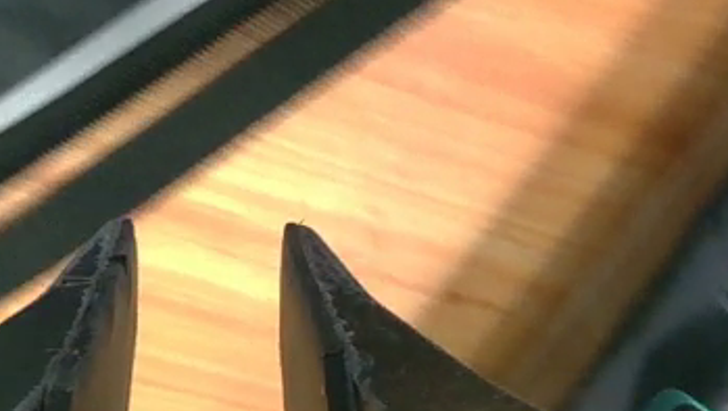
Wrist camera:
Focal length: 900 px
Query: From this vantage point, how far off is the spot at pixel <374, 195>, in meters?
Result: About 0.232 m from the camera.
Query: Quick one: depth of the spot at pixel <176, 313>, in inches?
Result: Depth: 9.2 in.
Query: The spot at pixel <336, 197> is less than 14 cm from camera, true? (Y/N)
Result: N.
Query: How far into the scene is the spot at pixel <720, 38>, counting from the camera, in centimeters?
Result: Looks like 23.6 cm.
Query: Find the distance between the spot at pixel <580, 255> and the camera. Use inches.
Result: I'd estimate 10.0 in.
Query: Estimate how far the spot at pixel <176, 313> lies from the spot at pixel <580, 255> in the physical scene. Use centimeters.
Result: About 10.9 cm, straight-line.
